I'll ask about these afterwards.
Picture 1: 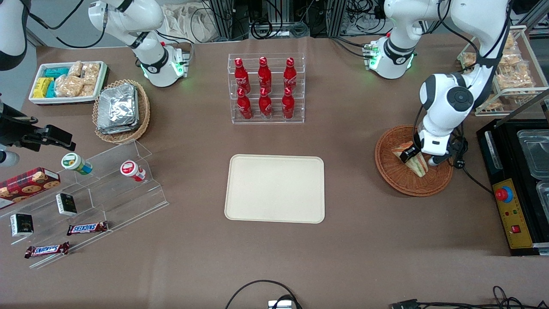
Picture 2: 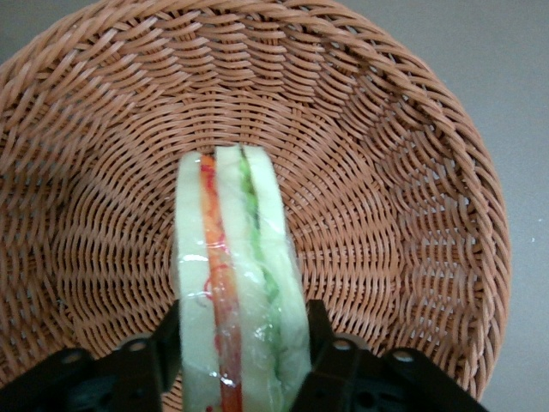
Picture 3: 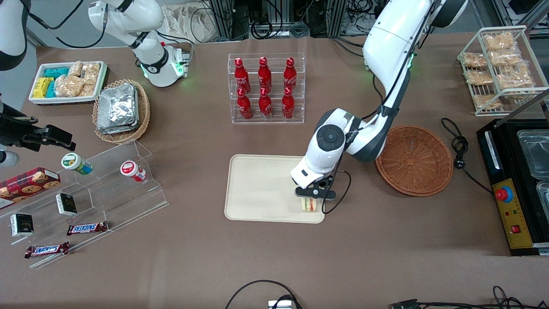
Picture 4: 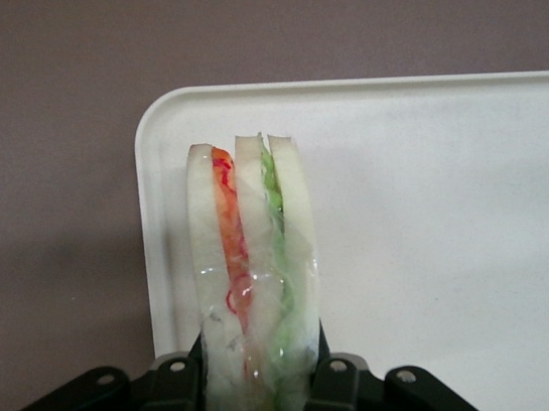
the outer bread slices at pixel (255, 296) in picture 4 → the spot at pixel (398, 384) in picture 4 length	0.049m
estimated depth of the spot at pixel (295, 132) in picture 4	0.233m
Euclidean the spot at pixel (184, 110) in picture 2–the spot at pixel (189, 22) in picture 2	0.050m
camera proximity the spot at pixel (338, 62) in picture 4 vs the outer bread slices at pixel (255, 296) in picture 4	The outer bread slices at pixel (255, 296) in picture 4
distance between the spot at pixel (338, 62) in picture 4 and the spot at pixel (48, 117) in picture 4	0.172m
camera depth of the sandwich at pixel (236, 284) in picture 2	0.131m
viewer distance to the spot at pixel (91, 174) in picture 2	0.201m
